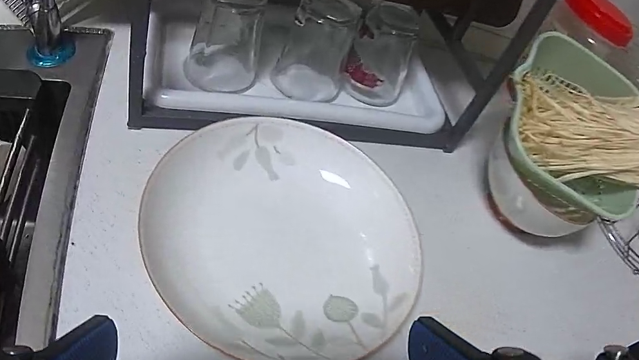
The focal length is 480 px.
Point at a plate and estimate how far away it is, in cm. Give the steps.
Pixel: (281, 245)
Edge pixels: (144, 189), (415, 300)
Span in pixels = sqrt((415 - 144)^2 + (300 - 189)^2) = 293 px
Actual span: about 18.3 cm
Distance = focal length * actual span / span in pixels = 480 * 18.3 / 293 = 30.0 cm
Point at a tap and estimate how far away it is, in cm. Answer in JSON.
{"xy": [55, 47], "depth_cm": 37.8}
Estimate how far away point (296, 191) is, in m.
0.349
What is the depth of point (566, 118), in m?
0.318
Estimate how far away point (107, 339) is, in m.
0.124
